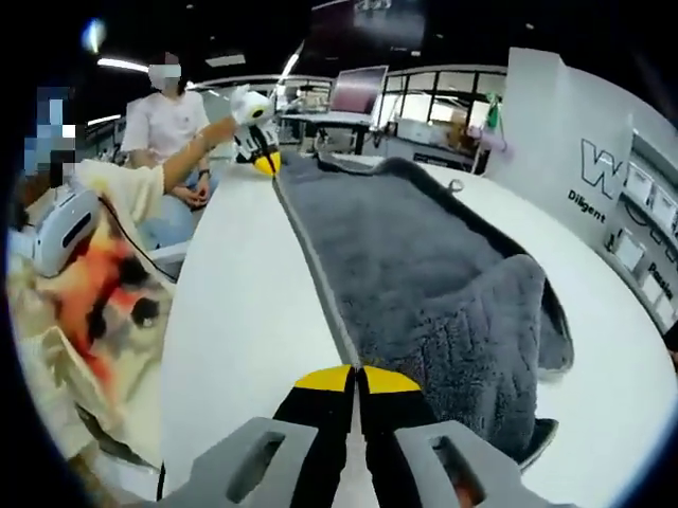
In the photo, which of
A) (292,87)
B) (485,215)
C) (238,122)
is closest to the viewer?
(238,122)

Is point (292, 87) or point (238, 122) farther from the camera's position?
point (292, 87)

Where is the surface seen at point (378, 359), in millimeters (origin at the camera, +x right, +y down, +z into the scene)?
(16, 58, 128)

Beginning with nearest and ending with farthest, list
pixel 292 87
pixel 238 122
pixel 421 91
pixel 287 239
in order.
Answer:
pixel 287 239 < pixel 238 122 < pixel 421 91 < pixel 292 87

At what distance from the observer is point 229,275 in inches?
6.72

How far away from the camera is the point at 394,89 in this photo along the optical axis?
4.13 metres

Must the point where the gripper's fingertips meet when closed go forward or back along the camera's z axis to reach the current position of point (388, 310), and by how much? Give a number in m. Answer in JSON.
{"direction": "forward", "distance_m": 0.033}

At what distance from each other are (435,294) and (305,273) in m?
0.11

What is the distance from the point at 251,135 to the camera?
35.2 cm

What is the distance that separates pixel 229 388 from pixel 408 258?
0.19m

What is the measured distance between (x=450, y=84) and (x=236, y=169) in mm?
4513

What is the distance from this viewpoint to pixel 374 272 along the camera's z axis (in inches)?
7.61

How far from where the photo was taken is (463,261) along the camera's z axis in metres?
0.23

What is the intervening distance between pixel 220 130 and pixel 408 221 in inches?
16.86

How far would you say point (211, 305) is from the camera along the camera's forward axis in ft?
0.47

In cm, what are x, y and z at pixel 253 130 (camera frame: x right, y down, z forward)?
(-19.3, -26.4, 35.3)

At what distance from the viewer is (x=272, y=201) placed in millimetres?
303

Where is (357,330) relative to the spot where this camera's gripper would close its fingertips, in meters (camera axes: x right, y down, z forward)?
(-0.008, -0.012, 0.017)

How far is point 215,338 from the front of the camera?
0.12m

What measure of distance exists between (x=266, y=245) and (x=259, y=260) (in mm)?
26

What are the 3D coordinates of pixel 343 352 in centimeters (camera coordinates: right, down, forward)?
(-0.5, 5.5, 13.2)

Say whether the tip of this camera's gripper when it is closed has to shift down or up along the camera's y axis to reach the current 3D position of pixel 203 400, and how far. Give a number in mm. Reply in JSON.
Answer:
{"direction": "down", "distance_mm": 20}

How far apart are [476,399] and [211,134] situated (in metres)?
0.58

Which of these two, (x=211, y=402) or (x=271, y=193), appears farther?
(x=271, y=193)

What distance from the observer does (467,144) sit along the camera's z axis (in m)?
2.28

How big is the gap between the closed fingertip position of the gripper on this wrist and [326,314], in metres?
0.04

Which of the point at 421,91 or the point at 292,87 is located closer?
the point at 421,91
